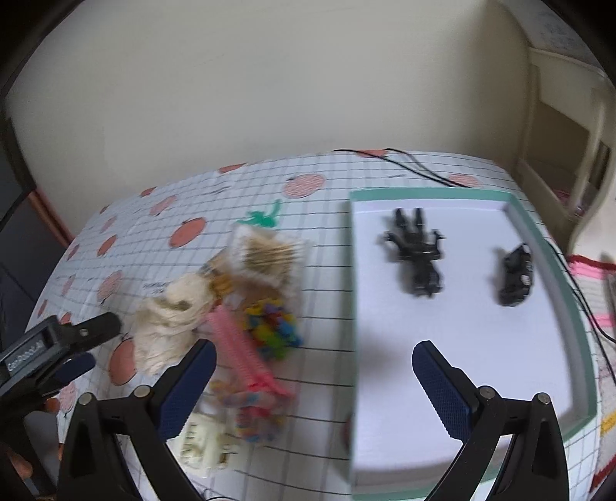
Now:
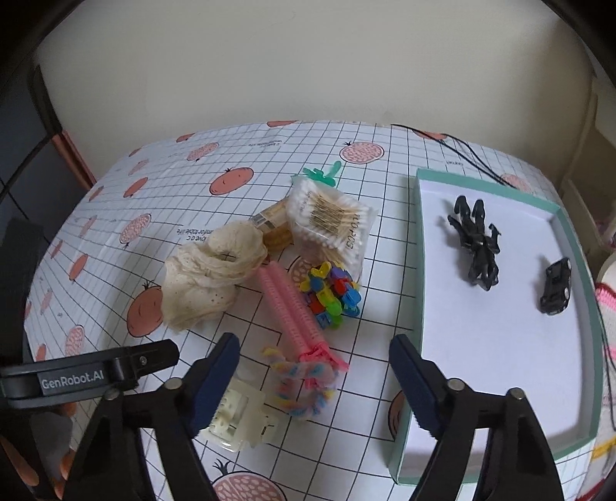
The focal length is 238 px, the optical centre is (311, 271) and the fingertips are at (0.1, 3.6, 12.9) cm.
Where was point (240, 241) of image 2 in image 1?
[189, 291]
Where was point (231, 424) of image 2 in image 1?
[202, 454]
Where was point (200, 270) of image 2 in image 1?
[159, 320]
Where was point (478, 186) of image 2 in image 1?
[417, 194]
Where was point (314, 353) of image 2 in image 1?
[259, 385]
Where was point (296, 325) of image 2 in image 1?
[242, 360]
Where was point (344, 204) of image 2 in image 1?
[278, 243]
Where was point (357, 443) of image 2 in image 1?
[317, 464]
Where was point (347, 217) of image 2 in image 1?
[280, 254]
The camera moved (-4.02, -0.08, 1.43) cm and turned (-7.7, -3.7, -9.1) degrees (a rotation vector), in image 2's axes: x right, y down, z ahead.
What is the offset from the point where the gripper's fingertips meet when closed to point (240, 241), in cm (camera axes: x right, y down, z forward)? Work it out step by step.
Same point in image 1: (189, 291)
Lens distortion: too large to triangulate
Depth ~ 20.5 cm
Right of the camera ~ -6.4 cm
Down from the camera ~ -2.6 cm
Offset = (right, down, depth) - fingertips = (-6.4, -2.6, 20.5) - (0.1, 3.6, 12.9) = (-6.5, -6.2, 7.6) cm
Would closing now pinch that exact spot? no
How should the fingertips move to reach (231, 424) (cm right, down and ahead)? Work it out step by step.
Same point in image 1: (202, 454)
Lens distortion: too large to triangulate
Depth ~ 13.0 cm
Right of the camera ~ -5.4 cm
Down from the camera ~ 10.3 cm
Offset = (right, down, depth) - fingertips = (-5.4, 10.3, 13.0) - (0.1, 3.6, 12.9) = (-5.5, 6.7, 0.1) cm
Would closing now pinch that exact spot? no
